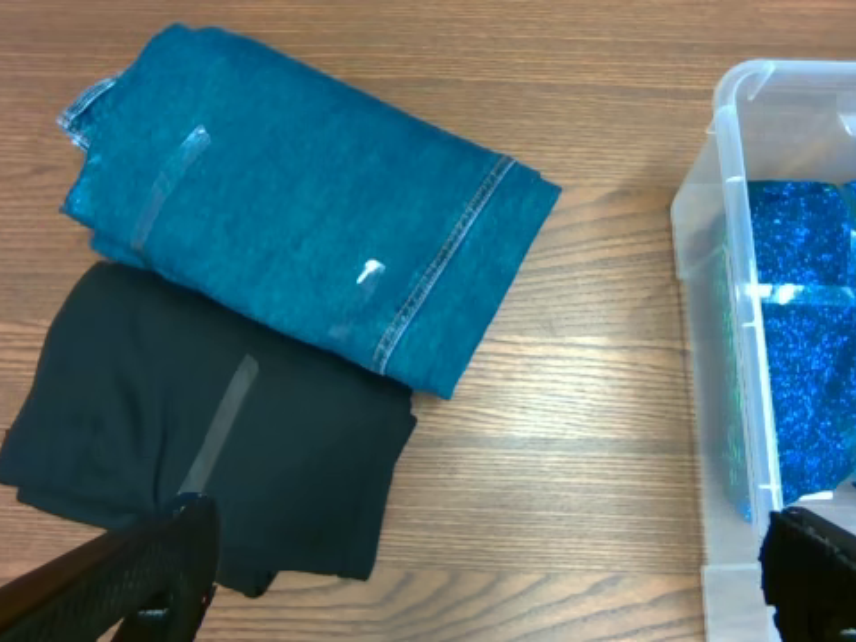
Confirm or deny: the blue denim cloth at pixel 266,186 is wider than 410 millimetres.
Answer: No
Give the true size of the blue denim cloth at pixel 266,186 along its longest axis. [millimeters] Roughly is fine. Tell me briefly.
Answer: At full length, the blue denim cloth at pixel 266,186 measures close to 308 millimetres.
